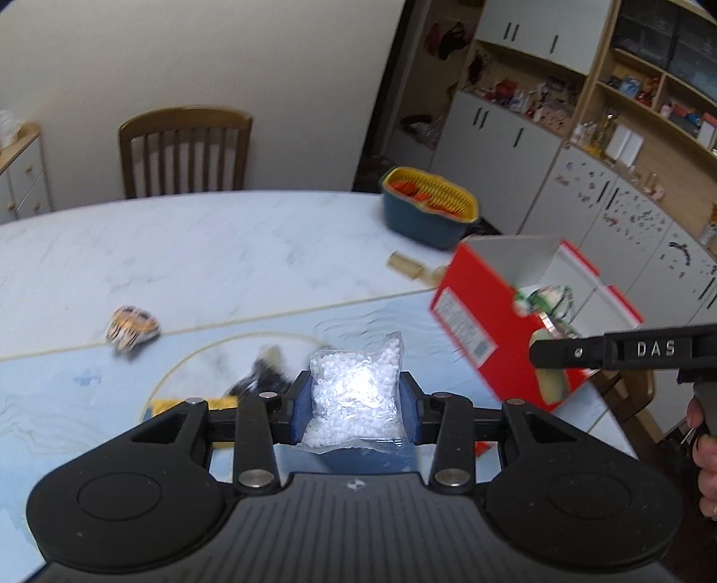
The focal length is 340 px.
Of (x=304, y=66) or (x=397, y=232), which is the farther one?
(x=304, y=66)

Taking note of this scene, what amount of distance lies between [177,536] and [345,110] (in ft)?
4.531

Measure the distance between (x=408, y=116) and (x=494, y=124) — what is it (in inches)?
41.87

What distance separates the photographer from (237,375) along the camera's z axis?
11.58 inches

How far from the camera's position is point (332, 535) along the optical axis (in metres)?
0.045

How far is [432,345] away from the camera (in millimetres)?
386

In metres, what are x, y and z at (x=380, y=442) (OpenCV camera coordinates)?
(0.010, 0.058, 0.126)

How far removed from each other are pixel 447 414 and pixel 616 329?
0.513 m

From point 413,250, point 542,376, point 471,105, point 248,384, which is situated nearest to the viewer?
point 542,376

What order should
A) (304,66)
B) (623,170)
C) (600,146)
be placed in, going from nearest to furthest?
(304,66) < (623,170) < (600,146)

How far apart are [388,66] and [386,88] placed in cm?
22.7

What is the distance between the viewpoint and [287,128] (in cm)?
112.5

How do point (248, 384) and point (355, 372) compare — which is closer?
point (355, 372)

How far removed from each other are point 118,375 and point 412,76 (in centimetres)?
318.5

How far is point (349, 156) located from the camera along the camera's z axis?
1.346 metres

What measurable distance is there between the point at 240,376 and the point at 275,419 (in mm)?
215

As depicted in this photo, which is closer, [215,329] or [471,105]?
[215,329]

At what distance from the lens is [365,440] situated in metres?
0.125

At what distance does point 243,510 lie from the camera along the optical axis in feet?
0.164

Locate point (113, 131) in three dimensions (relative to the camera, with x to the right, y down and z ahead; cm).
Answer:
(-80.3, -55.6, 79.3)

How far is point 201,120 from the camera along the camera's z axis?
0.882 m

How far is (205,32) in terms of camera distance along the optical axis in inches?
28.62

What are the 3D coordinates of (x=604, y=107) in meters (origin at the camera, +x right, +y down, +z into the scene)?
(1.601, -1.222, 1.430)
